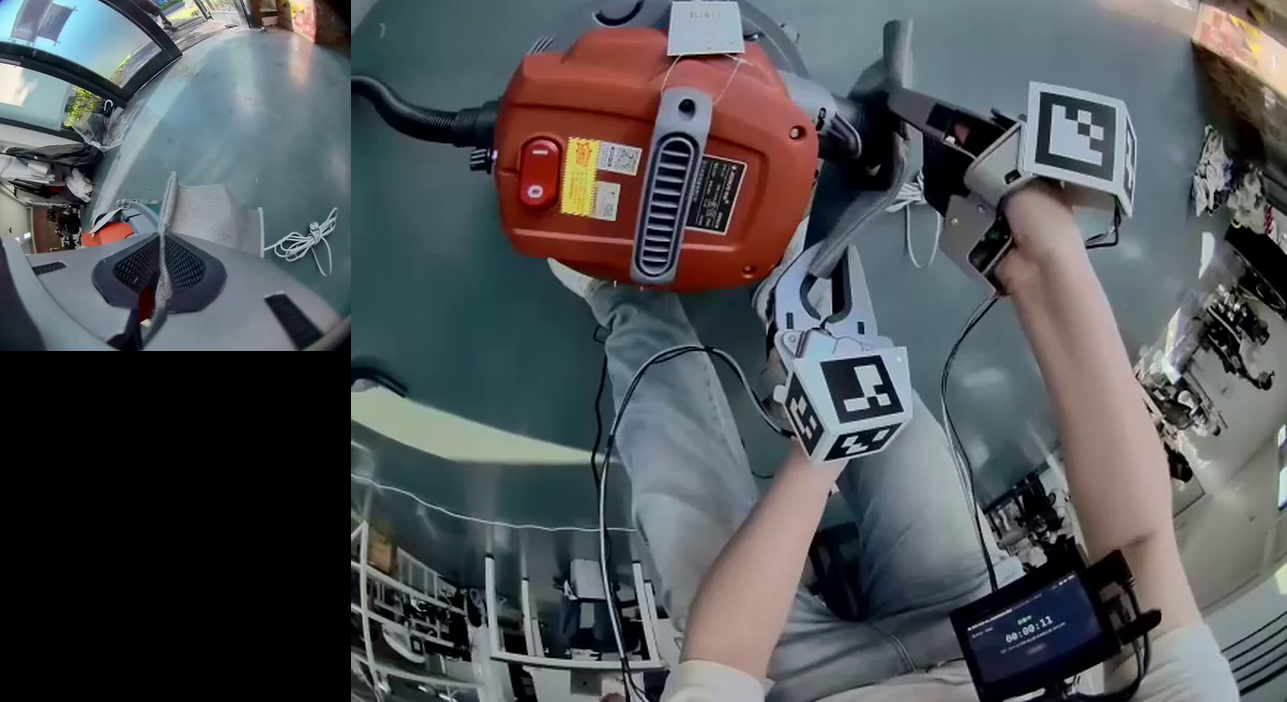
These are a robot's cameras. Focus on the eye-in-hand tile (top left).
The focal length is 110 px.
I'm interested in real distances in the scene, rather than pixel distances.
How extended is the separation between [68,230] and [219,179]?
335.7cm

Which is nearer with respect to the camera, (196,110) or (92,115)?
(196,110)

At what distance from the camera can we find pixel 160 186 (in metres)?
0.585

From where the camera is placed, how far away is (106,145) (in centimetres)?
98.7

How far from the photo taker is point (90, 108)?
97.8cm

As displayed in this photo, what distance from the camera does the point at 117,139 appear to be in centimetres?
96.1

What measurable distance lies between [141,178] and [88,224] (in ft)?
4.681

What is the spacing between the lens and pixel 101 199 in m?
1.003

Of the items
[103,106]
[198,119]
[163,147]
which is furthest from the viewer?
[103,106]

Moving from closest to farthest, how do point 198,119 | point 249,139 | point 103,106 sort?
1. point 249,139
2. point 198,119
3. point 103,106

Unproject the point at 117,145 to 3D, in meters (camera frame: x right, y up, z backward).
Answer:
(-0.564, 0.296, -0.928)

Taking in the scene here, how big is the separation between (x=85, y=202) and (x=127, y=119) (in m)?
1.328

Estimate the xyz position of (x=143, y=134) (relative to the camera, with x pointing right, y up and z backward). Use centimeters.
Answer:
(-23.5, 30.0, -73.9)

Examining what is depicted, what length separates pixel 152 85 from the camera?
0.796 metres

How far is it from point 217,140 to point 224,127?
66mm

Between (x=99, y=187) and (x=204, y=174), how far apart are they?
3.943 ft

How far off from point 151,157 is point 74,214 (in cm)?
303.2

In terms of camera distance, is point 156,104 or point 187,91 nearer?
point 187,91

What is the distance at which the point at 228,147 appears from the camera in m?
0.429

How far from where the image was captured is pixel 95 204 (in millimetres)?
1092

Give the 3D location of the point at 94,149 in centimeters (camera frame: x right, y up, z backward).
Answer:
(-94.3, 32.4, -104.2)

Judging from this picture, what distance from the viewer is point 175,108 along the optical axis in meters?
0.612

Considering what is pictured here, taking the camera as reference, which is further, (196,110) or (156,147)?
(156,147)
